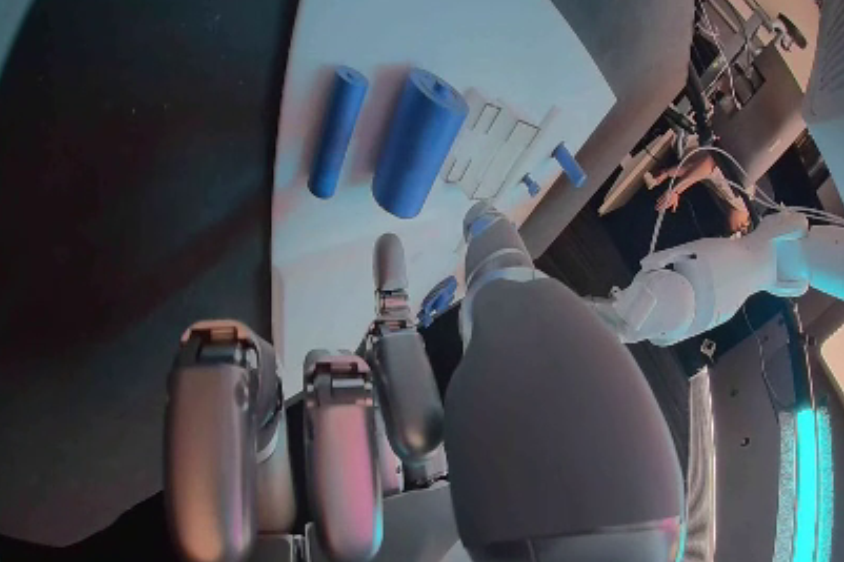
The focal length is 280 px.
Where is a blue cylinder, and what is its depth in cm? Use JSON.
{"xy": [350, 89], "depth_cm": 9.5}
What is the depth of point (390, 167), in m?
0.133
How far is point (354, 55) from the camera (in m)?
0.092
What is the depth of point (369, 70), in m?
0.101
